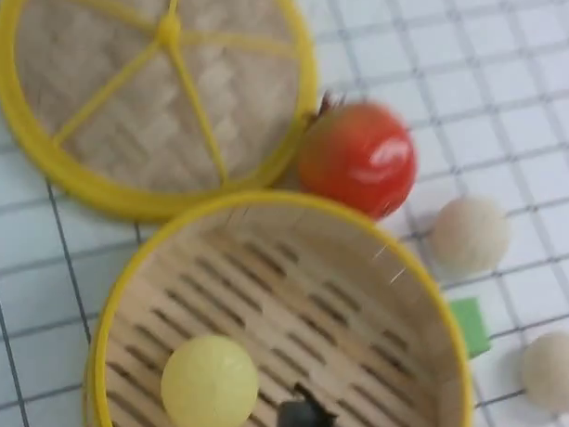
how far away is the point at <299, 92> from the camera in this shot
Answer:
60.4 cm
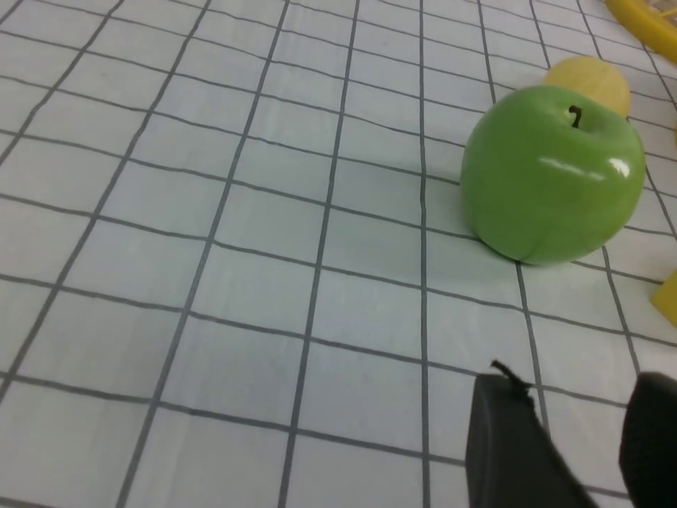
how far away is the point at <542, 257> from the camera in this shot
Answer:
30.2 cm
